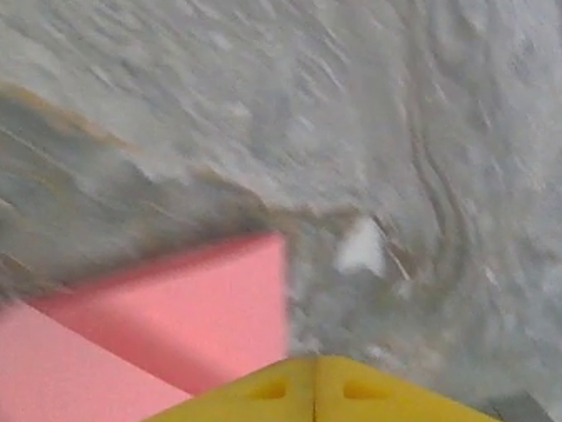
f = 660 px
1. Depth reading at the paper at <94, 349>?
A: 32.1 cm
B: 68.2 cm
C: 15.1 cm
D: 145.1 cm
C: 15.1 cm
2. How far into the scene is pixel <220, 34>, counting from the camera?
A: 7.9 cm
B: 15.6 cm
C: 4.0 cm
B: 15.6 cm
3. Which one is more distant from the lens: pixel <389, 87> or pixel <39, 184>?
A: pixel <39, 184>
B: pixel <389, 87>
B: pixel <389, 87>
